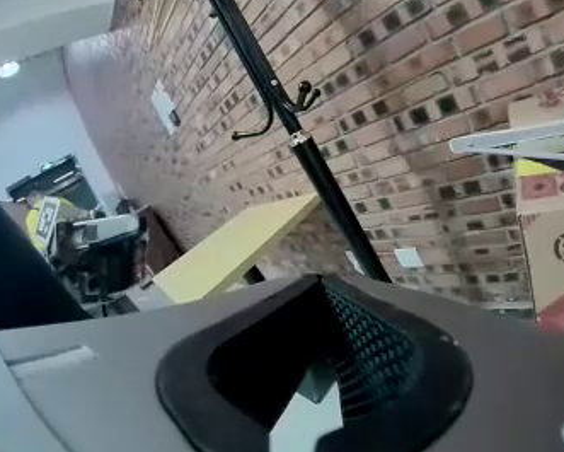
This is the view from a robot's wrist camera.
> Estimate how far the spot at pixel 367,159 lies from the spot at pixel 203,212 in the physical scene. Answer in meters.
1.633 meters.
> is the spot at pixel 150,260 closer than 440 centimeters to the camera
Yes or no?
Yes.
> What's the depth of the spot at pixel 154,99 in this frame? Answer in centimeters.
160.2 centimeters.
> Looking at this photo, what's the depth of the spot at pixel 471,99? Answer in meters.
0.442 meters.
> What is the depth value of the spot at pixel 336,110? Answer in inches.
28.0 inches.
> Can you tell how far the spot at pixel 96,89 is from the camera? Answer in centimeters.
284.3 centimeters.
